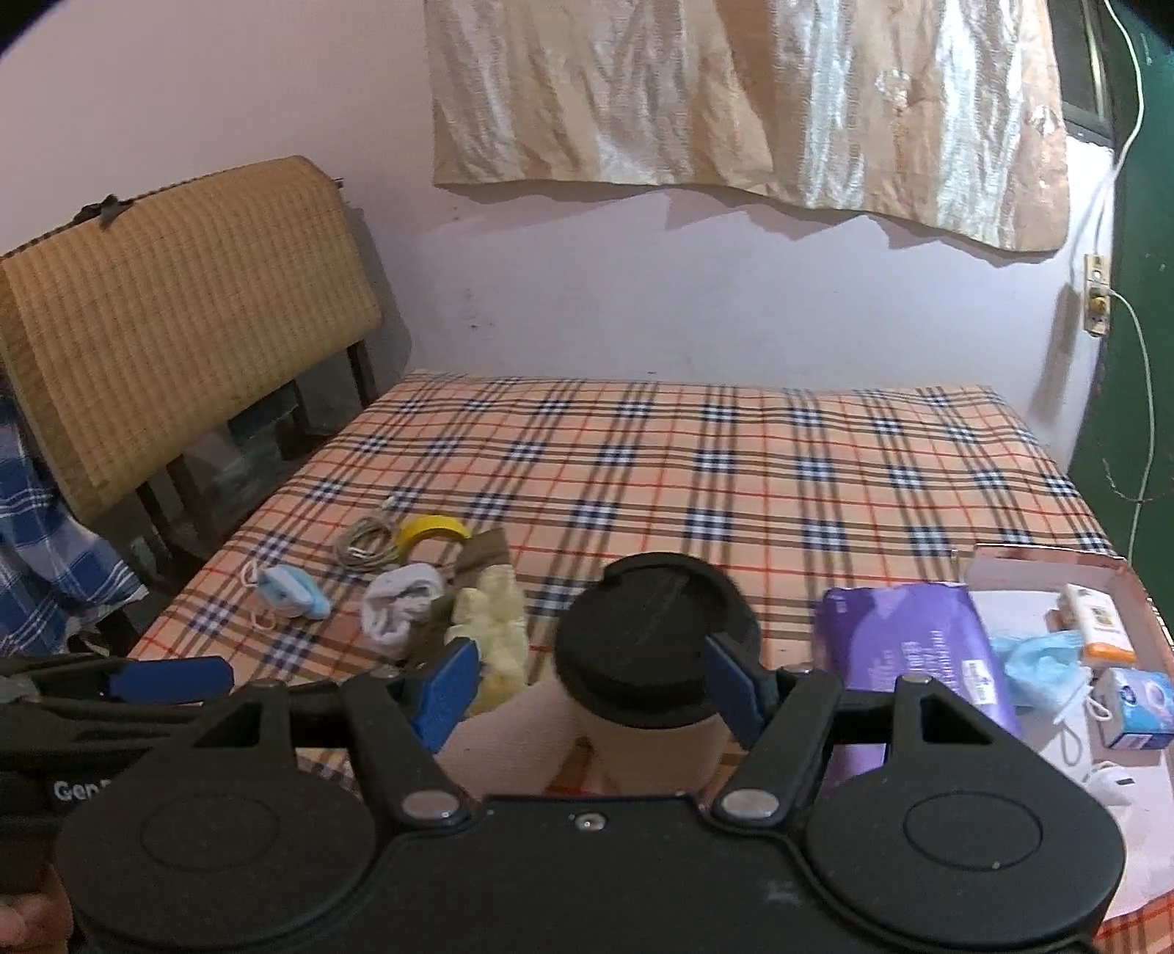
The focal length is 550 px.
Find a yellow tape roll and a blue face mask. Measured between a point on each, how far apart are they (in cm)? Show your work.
Yellow tape roll: pixel (434, 525), depth ≈ 39.3 cm
Blue face mask: pixel (1045, 671), depth ≈ 22.5 cm
Gap across the image ≈ 38.9 cm
Depth gap = 39.3 - 22.5 = 16.8 cm
Straight-line distance = √(gap across the image² + depth gap²) = √(38.9² + 16.8²) = 42.4 cm
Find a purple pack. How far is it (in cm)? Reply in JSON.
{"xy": [874, 637], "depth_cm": 24.8}
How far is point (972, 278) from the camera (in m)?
0.81
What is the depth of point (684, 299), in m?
1.04
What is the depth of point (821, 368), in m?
1.03
